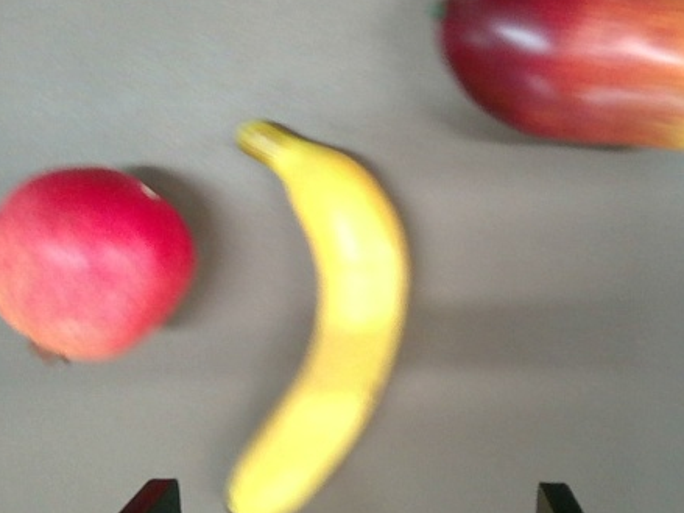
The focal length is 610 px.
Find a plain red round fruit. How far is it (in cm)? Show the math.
Pixel: (86, 265)
Edge pixels: (25, 336), (144, 186)
Apparent size = √((144 − 25)² + (336 − 186)²) = 191 px
True size ≈ 7.4 cm
Depth = focal length × true size ÷ apparent size = 610 × 7.4 ÷ 191 = 23.6 cm
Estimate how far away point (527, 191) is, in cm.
27.8
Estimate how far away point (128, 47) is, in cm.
26.7
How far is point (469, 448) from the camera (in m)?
0.311
